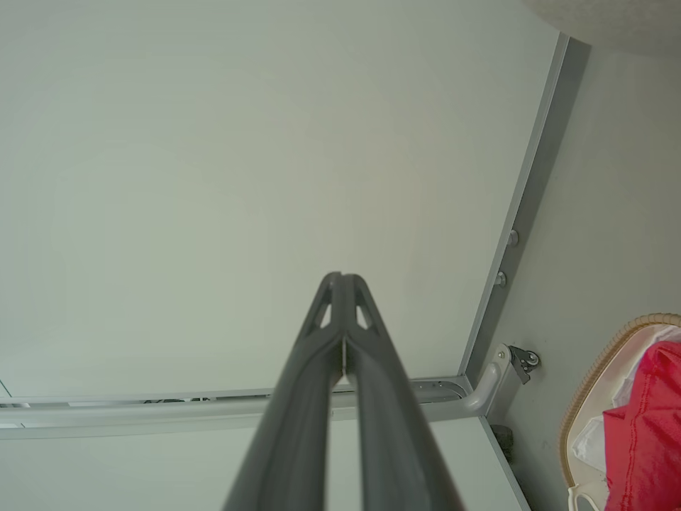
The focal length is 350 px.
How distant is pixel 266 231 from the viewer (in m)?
0.664

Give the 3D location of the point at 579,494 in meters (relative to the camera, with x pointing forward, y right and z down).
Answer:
(0.437, 0.305, 0.305)

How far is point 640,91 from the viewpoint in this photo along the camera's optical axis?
19.38 inches

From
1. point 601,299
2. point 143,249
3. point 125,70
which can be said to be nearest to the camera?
point 125,70

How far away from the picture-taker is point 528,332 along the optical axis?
0.766 metres

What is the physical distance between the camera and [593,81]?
0.575m

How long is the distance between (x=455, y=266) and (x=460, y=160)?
233mm

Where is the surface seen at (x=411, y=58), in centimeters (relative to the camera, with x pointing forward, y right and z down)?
(54.3, 11.2, -30.9)

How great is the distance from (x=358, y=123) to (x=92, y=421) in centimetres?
81.3

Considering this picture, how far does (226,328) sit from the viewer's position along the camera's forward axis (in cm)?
75.9

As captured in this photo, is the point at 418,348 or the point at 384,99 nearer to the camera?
the point at 384,99

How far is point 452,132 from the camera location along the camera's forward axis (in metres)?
0.608

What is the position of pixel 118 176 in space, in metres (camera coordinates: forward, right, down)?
(0.570, -0.374, -0.134)

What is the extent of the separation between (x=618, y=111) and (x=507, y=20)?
0.723ft

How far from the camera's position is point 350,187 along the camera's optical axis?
0.642 metres

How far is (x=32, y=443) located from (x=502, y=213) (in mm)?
1056

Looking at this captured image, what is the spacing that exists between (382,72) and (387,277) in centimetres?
39.7

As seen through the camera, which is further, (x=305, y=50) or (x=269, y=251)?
(x=269, y=251)

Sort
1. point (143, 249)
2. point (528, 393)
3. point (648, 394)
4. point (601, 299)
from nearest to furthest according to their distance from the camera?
point (648, 394)
point (601, 299)
point (143, 249)
point (528, 393)

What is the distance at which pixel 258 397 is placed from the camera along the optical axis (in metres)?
0.828

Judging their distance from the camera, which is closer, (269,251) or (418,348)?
(269,251)

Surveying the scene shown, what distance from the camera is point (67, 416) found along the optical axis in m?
0.705

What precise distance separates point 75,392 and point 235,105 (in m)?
0.782
